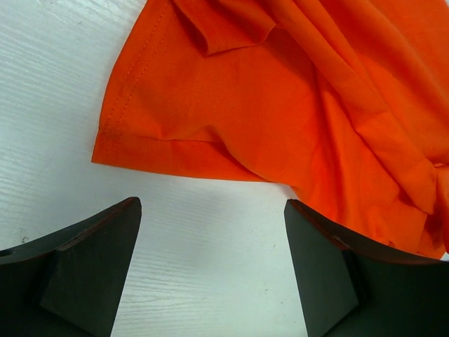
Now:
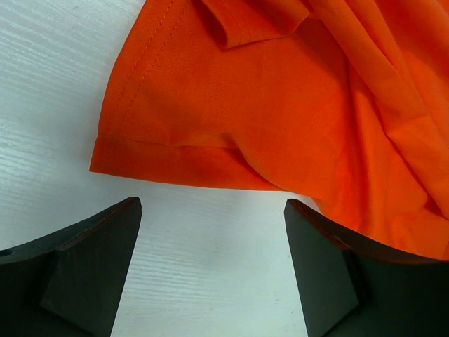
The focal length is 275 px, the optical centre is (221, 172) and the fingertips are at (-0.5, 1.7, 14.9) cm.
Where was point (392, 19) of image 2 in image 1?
[347, 28]
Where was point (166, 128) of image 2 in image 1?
[158, 124]
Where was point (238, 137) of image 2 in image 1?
[222, 132]
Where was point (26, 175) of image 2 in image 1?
[35, 167]
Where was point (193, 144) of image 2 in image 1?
[182, 138]
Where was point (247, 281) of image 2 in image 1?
[236, 270]
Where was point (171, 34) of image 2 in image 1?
[160, 43]
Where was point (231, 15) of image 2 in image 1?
[210, 27]
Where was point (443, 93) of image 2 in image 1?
[400, 91]
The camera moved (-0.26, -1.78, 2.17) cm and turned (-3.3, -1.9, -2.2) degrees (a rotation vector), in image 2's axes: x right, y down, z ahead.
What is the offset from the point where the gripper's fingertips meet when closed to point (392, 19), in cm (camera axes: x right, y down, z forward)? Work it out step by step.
In image 1: (347, 28)
Lens distortion: small
Without the rotation = (347, 28) rotated by (3.3, 1.9, 2.2) degrees = (369, 10)
Disparity in x = 369 - 392 = -23 px
Pixels from centre = 369 - 221 = 148 px
Depth = (focal length · move right - pixels from centre · move ahead) / disparity = (275 · (-0.26) - 148 · 2.17) / (-23) = (-71.5 - 321.16) / (-23) = -392.66 / (-23) = 17.1 cm
Right of the camera ≈ 10.8 cm
Down from the camera ≈ -9.7 cm
Offset = (right, down, depth) - fingertips = (10.8, -9.7, 17.1) - (-0.5, 1.7, 14.9) = (11.3, -11.4, 2.2) cm
Between the fingers? no
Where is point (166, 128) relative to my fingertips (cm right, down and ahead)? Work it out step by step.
In image 1: (158, 124)
Lens distortion: small
Without the rotation = (158, 124) rotated by (3.3, 1.9, 2.2) degrees = (169, 106)
Disparity in y = 106 - 128 = -22 px
Pixels from centre = 106 - 172 = -66 px
Depth = (focal length · move down - pixels from centre · move ahead) / disparity = (275 · (-1.78) - (-66) · 2.17) / (-22) = (-489.5 - (-143.22)) / (-22) = -346.28 / (-22) = 15.7 cm
Right of the camera = (x - centre x) · depth / focal length = (166 - 221) · 15.7 / 275 = -3.1 cm
Down from the camera = (y - centre y) · depth / focal length = (128 - 172) · 15.7 / 275 = -2.5 cm
Offset = (right, down, depth) - fingertips = (-3.1, -2.5, 15.7) - (-0.5, 1.7, 14.9) = (-2.6, -4.2, 0.8) cm
Between the fingers? no
